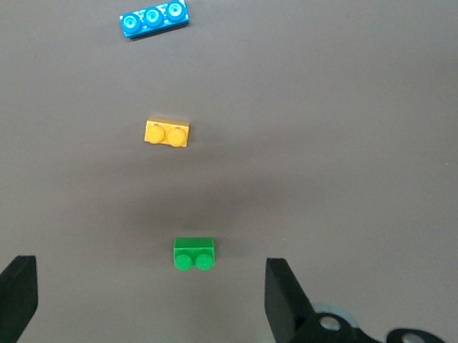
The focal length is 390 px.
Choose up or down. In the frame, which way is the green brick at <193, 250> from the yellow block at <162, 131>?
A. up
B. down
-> B
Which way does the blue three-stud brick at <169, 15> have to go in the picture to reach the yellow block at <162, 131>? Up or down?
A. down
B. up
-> A
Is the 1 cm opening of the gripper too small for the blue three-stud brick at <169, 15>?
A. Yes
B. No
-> A
